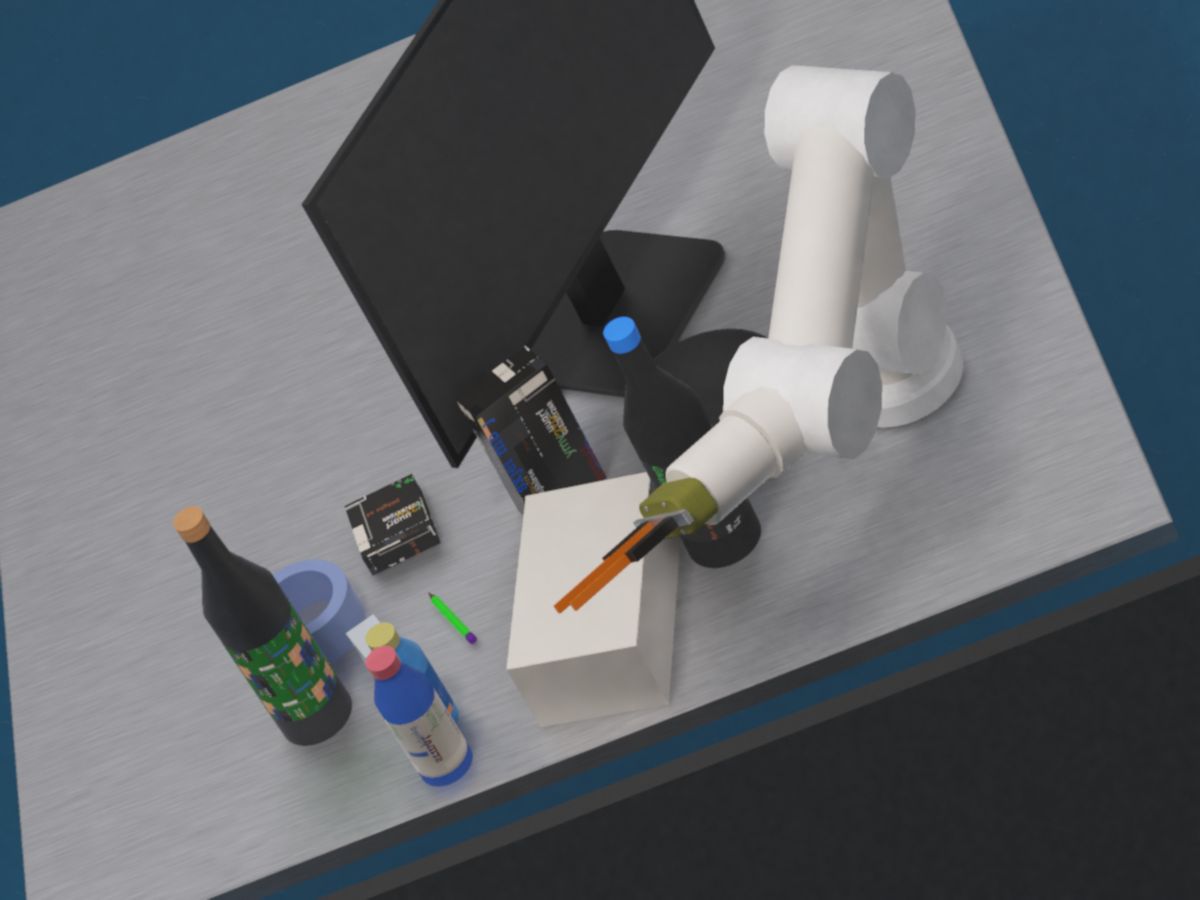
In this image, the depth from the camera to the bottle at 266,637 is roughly 3.45 meters.
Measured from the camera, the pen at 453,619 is 3.59 meters away.
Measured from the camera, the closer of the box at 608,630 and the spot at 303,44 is the box at 608,630.
